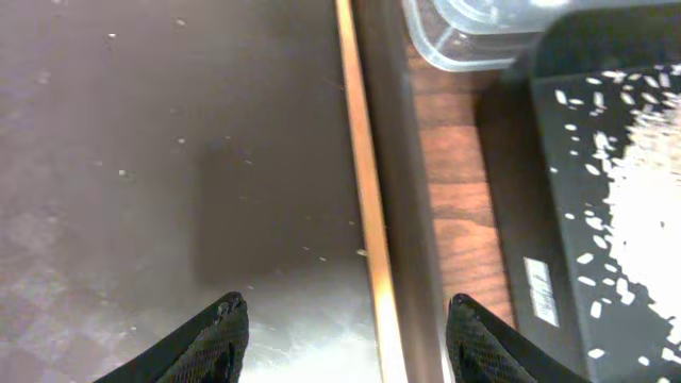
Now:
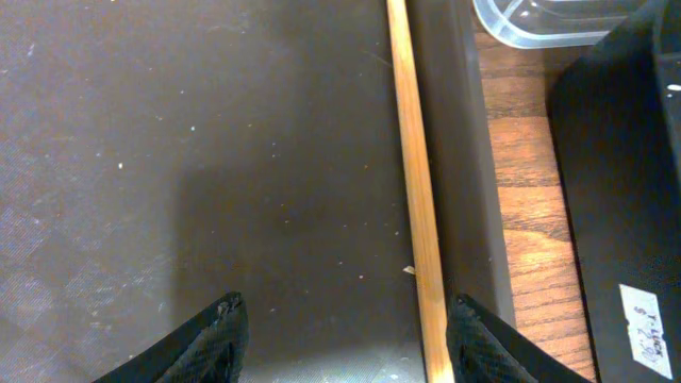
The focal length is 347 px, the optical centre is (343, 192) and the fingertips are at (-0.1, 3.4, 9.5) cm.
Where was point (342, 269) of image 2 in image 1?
[307, 252]
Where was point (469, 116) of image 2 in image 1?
[406, 132]
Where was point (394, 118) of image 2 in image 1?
[347, 133]
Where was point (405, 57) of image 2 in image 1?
[355, 82]
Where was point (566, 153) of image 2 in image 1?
[489, 156]
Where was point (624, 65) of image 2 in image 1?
[516, 91]
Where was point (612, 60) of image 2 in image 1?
[511, 86]
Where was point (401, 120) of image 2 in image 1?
[352, 135]
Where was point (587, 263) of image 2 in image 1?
[507, 244]
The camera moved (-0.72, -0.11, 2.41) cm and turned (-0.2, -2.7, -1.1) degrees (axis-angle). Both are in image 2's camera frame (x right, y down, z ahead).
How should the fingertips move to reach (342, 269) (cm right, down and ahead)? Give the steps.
Match in image 1: (307, 252)
Lens distortion: small
Corrected for the turn = (307, 252) rotated by (0.2, 2.7, 1.1) degrees = (322, 250)
Parallax in x = 322 − 342 = -20 px
Pixels from centre = 322 − 343 = -21 px
Depth = (focal length × move right − pixels from centre × move ahead) ÷ parallax = (347 × (-0.72) − (-21) × 2.41) ÷ (-20) = (-249.84 − (-50.61)) ÷ (-20) = -199.23 ÷ (-20) = 10.0 cm
Right of the camera = (x − centre x) × depth ÷ focal length = (342 − 343) × 10.0 ÷ 347 = 0.0 cm
Down from the camera = (y − centre y) × depth ÷ focal length = (269 − 192) × 10.0 ÷ 347 = 2.2 cm
Offset = (right, down, depth) − fingertips = (0.0, 2.2, 10.0) − (-0.1, 3.4, 9.5) = (0.1, -1.2, 0.5) cm
Between the fingers? maybe
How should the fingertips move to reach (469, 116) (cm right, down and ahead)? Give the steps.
Match in image 1: (406, 132)
Lens distortion: small
Corrected for the turn = (406, 132) rotated by (0.2, 2.7, 1.1) degrees = (424, 132)
Parallax in x = 424 − 469 = -45 px
Pixels from centre = 424 − 343 = 81 px
Depth = (focal length × move right − pixels from centre × move ahead) ÷ parallax = (347 × (-0.72) − 81 × 2.41) ÷ (-45) = (-249.84 − 195.21) ÷ (-45) = -445.05 ÷ (-45) = 9.9 cm
Right of the camera = (x − centre x) × depth ÷ focal length = (469 − 343) × 9.9 ÷ 347 = 3.6 cm
Down from the camera = (y − centre y) × depth ÷ focal length = (116 − 192) × 9.9 ÷ 347 = -2.2 cm
Offset = (right, down, depth) − fingertips = (3.6, -2.2, 9.9) − (-0.1, 3.4, 9.5) = (3.7, -5.6, 0.4) cm
Between the fingers? no
